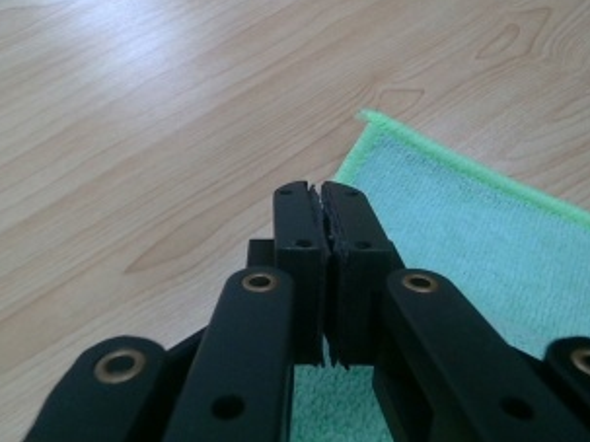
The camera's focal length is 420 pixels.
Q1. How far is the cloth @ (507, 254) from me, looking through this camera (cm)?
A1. Approximately 16.5 centimetres.

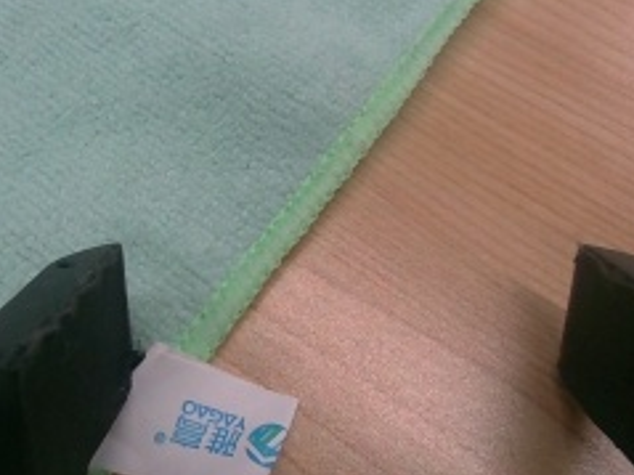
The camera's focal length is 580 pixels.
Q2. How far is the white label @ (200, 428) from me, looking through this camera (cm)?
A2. Approximately 8.4 centimetres.

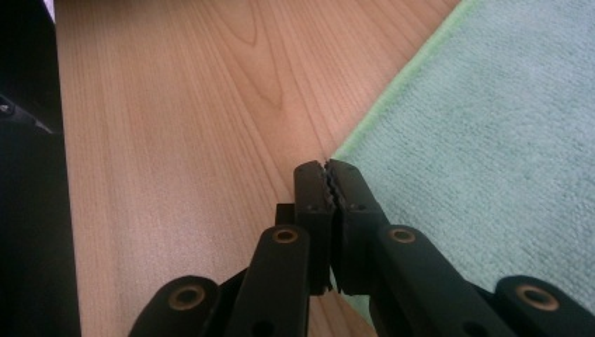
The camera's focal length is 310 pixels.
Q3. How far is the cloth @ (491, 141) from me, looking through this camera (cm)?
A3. Approximately 11.6 centimetres.

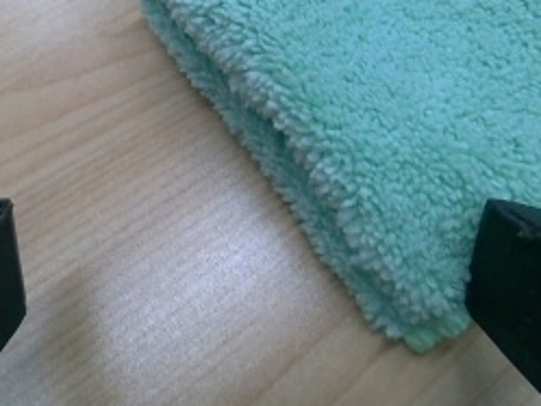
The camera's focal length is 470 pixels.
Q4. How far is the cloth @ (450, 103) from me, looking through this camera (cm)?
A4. Approximately 10.7 centimetres.

